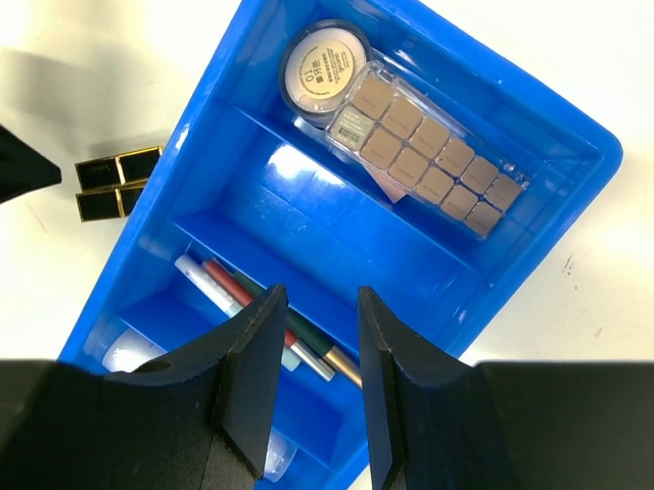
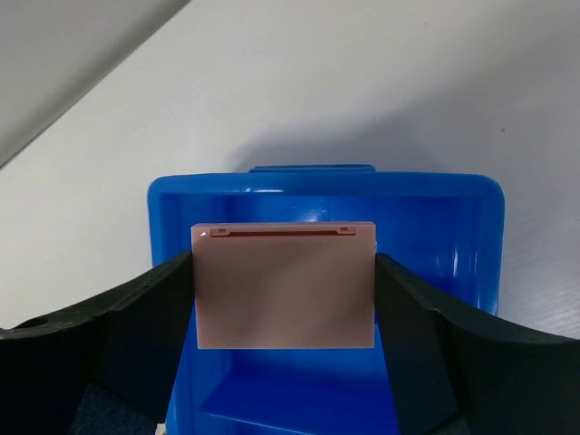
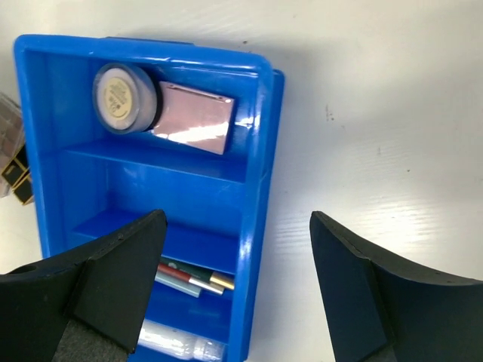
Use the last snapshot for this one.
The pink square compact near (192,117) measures 0.065 m across.
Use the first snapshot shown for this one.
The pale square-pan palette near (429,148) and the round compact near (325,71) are 0.078 m apart.
